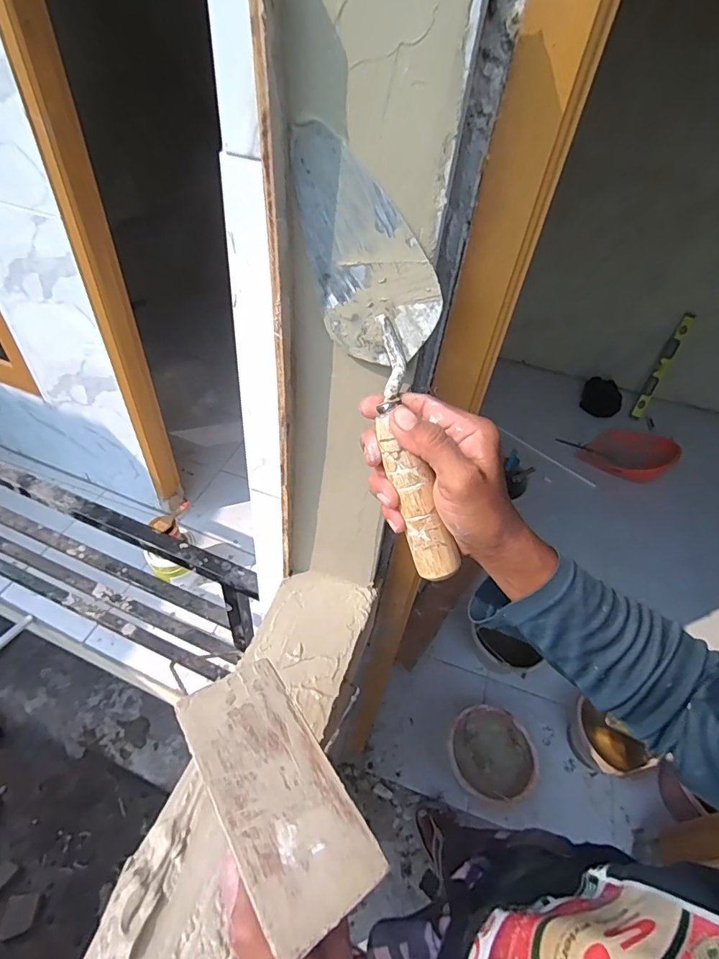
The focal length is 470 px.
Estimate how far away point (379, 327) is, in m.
0.307
